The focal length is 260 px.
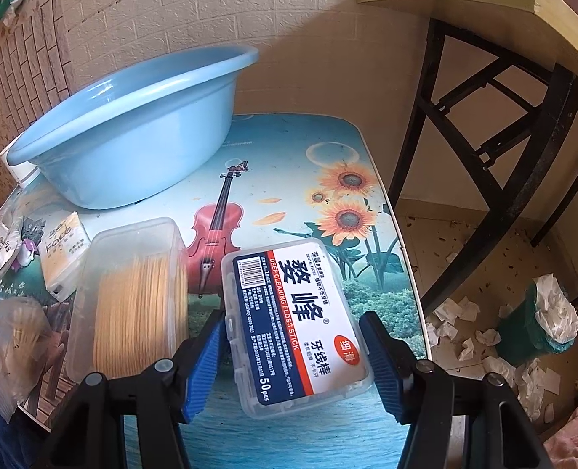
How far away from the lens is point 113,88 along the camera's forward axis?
0.775 feet

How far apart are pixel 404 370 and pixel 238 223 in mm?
133

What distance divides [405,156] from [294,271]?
633 millimetres

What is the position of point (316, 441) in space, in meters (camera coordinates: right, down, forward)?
(0.011, 0.088, 0.083)

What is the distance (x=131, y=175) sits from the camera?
0.154 metres

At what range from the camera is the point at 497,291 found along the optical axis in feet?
2.261

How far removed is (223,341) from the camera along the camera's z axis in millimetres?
103

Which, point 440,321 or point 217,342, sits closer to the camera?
point 217,342

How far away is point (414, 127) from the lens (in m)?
0.548

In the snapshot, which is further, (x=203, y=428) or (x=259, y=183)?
(x=259, y=183)

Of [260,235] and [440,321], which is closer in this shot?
[260,235]

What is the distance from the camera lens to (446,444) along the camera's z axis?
0.036m

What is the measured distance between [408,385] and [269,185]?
0.542 feet

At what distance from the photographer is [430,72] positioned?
1.394 feet

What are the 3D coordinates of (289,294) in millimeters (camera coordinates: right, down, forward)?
(0, 25, 106)

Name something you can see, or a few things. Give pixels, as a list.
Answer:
- green bin (533,329)
- small tissue pack (64,249)
- clear floss-stick box (293,321)
- folding table (504,85)

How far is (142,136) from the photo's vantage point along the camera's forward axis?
0.445 ft

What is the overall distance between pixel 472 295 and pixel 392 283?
803mm
